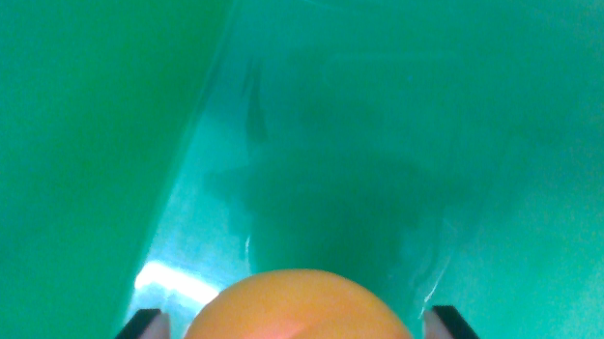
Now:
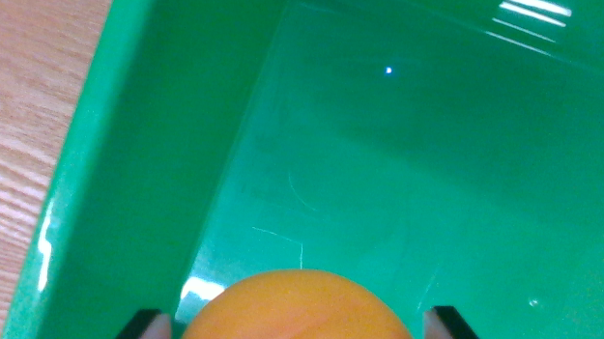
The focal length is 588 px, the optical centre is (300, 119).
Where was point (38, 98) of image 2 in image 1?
out of view
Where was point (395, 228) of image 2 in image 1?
[440, 250]
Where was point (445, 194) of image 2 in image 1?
[516, 199]
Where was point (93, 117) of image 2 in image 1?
out of view
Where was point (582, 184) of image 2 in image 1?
out of view
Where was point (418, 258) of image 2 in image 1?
[475, 296]
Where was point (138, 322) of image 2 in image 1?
on the gripper
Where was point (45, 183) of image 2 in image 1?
out of view
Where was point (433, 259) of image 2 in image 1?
[497, 298]
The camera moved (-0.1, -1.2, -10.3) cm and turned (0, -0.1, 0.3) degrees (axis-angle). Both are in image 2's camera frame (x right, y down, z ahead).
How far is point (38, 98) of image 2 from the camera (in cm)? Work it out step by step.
Match in image 1: out of view, so can't triangulate
Estimated depth ≈ 31.7 cm
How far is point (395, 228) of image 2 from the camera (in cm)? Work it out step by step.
Match in image 1: (440, 250)
Lens distortion: small
Corrected for the turn = (440, 250) rotated by (0, 0.1, -0.3) degrees = (442, 249)
Disparity in x = 442 - 395 = 47 px
Pixels from centre = 442 - 300 = 142 px
Depth = (focal length · move right - pixels from centre · move ahead) / disparity = (588 · (-0.1) - 142 · (-10.3)) / 47 = (-58.8 - (-1462.6)) / 47 = 1403.8 / 47 = 29.9 cm
